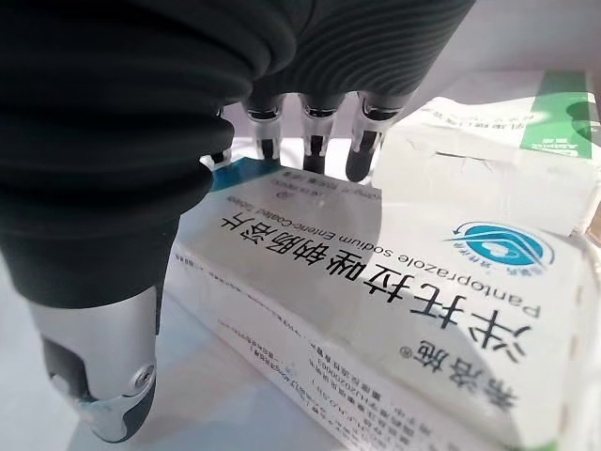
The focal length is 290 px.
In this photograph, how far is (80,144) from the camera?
36 mm

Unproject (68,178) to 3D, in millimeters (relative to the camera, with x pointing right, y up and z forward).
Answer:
(-30, 7, 37)

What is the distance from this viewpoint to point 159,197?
0.146ft

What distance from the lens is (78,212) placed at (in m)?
0.038

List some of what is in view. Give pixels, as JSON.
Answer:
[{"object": "medicine box", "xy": [376, 301]}]

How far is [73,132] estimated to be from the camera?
3.5cm

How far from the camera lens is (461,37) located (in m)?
0.253

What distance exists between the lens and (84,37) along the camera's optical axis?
31 mm

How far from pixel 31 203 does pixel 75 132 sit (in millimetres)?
11

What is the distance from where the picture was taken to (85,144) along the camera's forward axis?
0.036m

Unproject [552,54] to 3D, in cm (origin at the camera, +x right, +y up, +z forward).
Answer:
(22.0, 15.0, 24.3)

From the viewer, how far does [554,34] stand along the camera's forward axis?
23.5 centimetres
